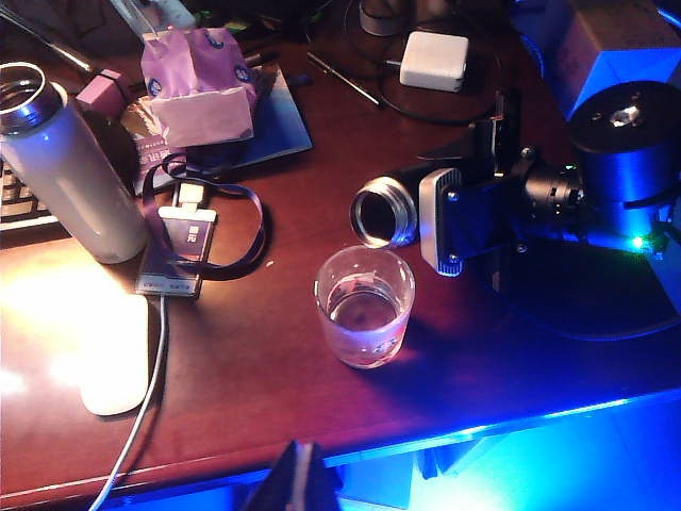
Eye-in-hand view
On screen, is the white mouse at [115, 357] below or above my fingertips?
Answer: above
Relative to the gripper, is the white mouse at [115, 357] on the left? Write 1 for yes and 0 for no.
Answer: 1
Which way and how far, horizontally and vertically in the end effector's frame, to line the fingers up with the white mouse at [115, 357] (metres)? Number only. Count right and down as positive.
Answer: -0.206, 0.214
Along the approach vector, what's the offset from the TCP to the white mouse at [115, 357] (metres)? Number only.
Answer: 0.275
